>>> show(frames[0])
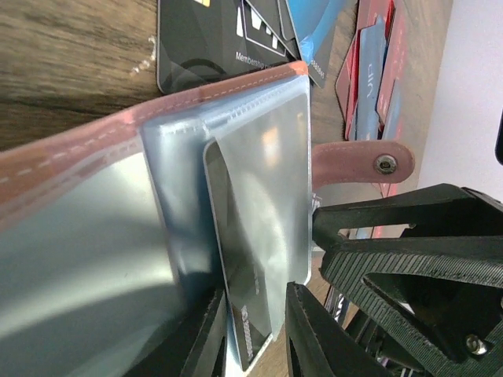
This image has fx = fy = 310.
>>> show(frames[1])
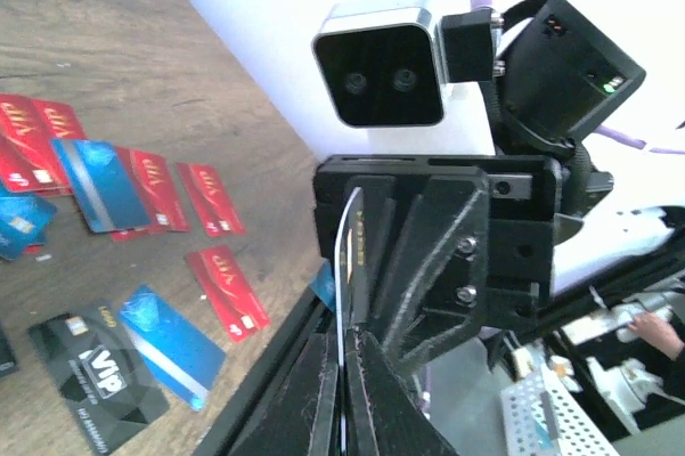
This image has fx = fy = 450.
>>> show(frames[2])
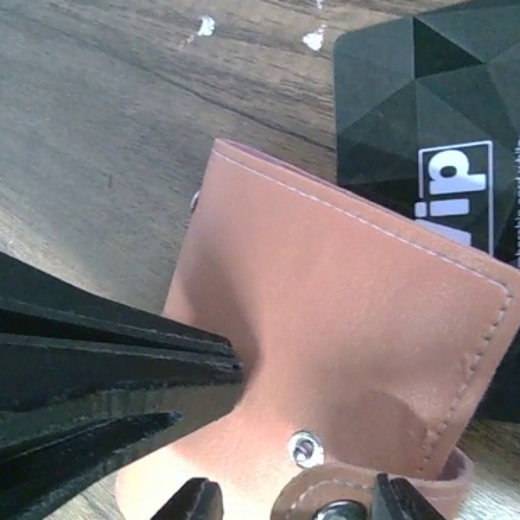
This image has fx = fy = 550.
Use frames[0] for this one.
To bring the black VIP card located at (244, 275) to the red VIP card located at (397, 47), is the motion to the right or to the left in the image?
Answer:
right
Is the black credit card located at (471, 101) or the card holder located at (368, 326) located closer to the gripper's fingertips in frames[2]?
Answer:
card holder
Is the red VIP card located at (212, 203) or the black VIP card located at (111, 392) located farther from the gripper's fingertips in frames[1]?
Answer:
red VIP card
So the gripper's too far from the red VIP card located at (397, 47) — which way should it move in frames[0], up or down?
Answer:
up
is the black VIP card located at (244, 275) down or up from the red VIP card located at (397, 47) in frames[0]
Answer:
down
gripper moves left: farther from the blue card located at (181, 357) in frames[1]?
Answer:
No.
